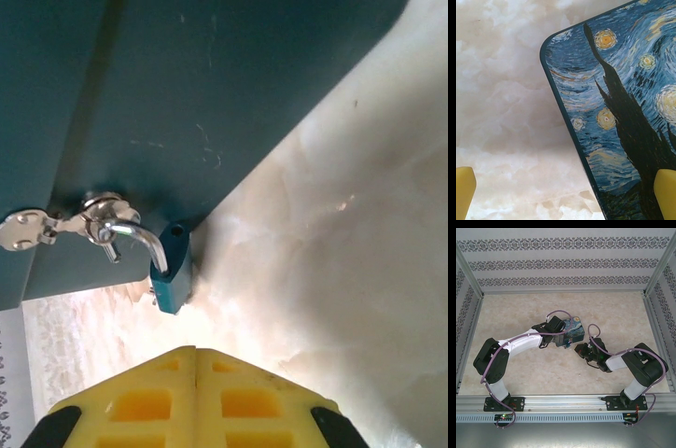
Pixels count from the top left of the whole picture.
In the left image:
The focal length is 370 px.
Q: lateral offset of the small teal padlock located at (174,272) from the end effector's fingertips. In cm, please.
left by 0.8 cm
The silver hasp located at (23,230), left of the hand or right of it?
left
What distance is the small teal padlock located at (174,272) from the camera at? In cm, please.
12.4 cm
